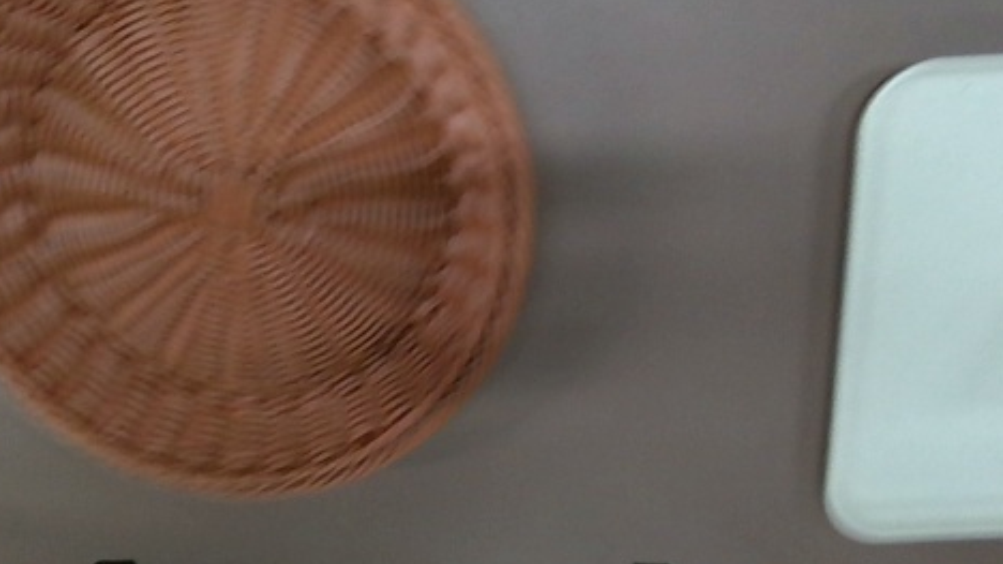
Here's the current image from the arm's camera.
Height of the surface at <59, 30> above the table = 2.0 cm
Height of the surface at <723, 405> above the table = 0.0 cm
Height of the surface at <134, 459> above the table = 5.3 cm
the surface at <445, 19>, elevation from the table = 6.1 cm
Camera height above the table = 42.7 cm
